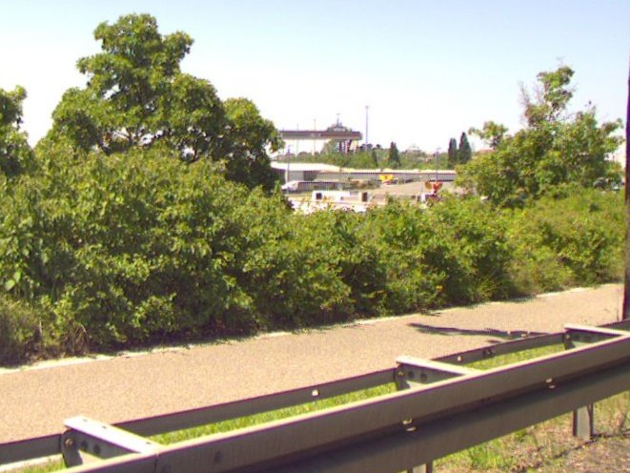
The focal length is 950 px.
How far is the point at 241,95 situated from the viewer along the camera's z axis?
19841 mm

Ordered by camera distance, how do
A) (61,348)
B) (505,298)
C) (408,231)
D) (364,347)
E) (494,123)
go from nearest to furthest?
(61,348) → (364,347) → (408,231) → (505,298) → (494,123)

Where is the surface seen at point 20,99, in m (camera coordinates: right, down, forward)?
(-3.39, -1.55, 10.64)

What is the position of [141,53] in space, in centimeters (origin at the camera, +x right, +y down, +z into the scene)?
(-321, -332, 1761)

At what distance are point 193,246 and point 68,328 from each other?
5.50ft

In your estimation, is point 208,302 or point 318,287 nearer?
point 208,302

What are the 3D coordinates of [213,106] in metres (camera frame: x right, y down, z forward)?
(-1.78, -2.21, 16.81)

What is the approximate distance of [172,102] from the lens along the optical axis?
1672 cm

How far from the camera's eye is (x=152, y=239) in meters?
8.38

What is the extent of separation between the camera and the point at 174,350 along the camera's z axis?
7.87m

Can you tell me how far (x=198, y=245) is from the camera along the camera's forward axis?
8.89 m

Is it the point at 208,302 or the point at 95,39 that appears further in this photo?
the point at 95,39

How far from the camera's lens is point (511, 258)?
1491 centimetres

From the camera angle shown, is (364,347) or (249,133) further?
(249,133)

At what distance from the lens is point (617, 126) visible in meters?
28.5

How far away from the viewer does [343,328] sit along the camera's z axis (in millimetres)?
10033

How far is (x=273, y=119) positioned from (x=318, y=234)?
8.88 m

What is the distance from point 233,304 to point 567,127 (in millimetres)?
19142

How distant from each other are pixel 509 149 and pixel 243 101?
10.6 meters

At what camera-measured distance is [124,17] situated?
702 inches

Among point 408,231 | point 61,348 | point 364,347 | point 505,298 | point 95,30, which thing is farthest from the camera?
point 95,30

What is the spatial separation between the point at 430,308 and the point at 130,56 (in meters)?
8.53

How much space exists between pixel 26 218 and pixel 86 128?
9715mm
